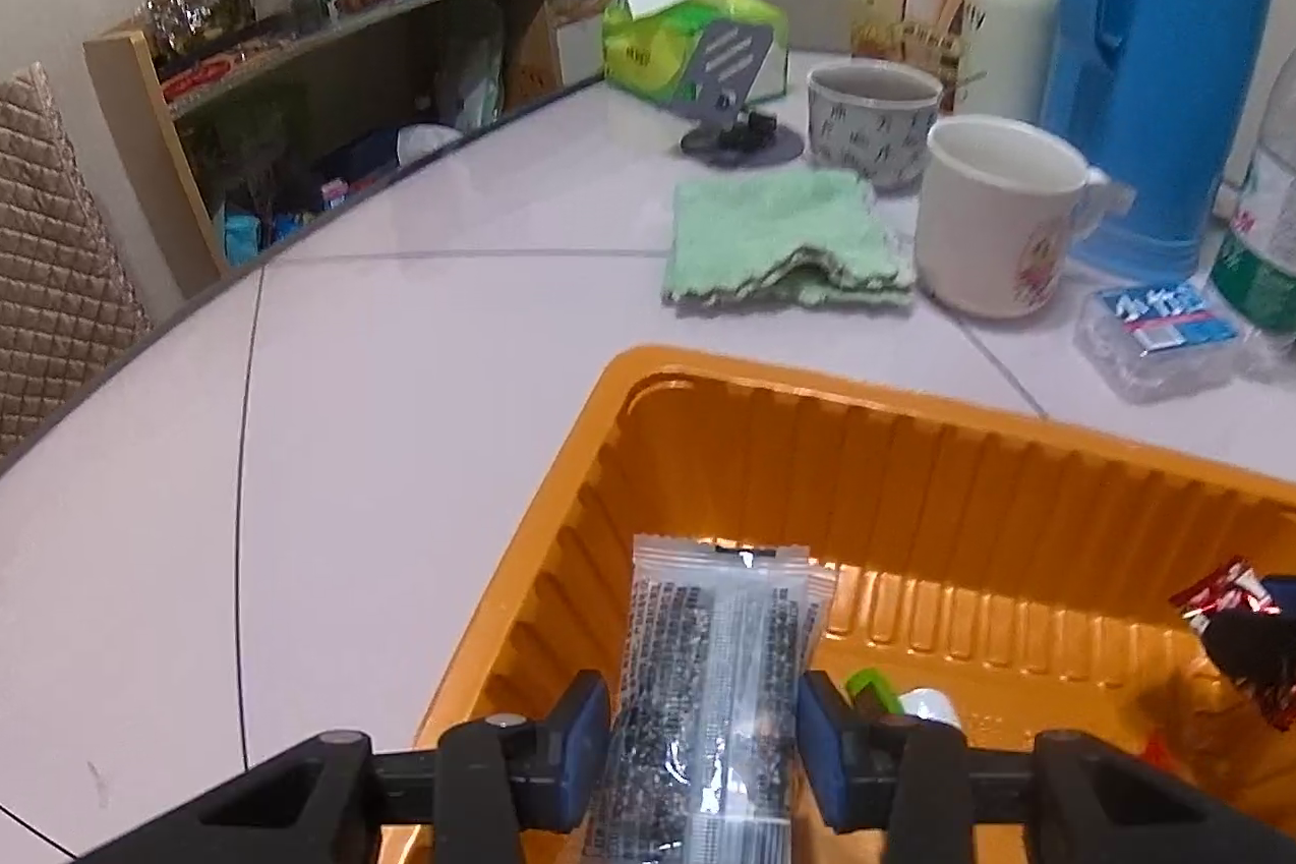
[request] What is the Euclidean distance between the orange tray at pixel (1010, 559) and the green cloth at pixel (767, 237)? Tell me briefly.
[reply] ~21.3 centimeters
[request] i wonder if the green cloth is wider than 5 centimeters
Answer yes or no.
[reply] yes
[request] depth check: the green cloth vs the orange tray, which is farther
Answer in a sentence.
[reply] The green cloth sits farther back.
